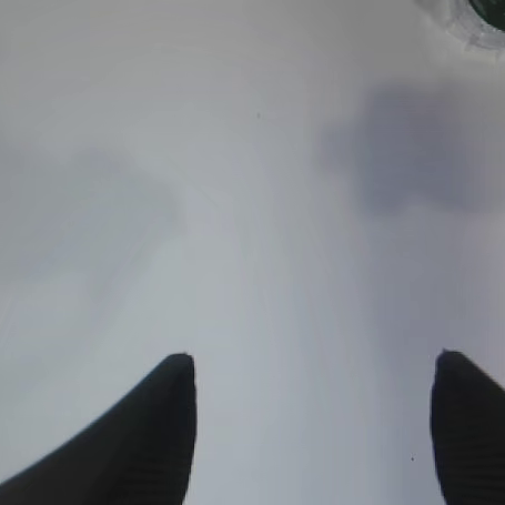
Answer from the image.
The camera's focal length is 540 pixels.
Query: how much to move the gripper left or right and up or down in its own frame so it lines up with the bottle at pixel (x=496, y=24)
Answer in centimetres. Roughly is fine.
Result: Move 9 cm right and 8 cm up.
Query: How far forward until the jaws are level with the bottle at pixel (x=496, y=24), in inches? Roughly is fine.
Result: 8 in ahead.
